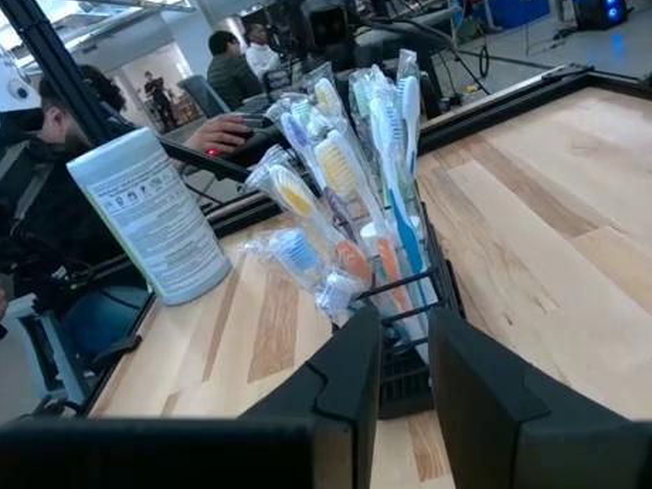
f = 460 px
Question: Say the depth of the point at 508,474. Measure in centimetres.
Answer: Approximately 6.0 centimetres.

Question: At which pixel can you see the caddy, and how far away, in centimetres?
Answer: 381,296, 24.9 centimetres

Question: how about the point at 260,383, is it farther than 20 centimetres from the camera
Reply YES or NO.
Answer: YES.

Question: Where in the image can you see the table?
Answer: 587,274

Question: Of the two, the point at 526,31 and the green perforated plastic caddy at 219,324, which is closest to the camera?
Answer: I can't find the green perforated plastic caddy in this picture.

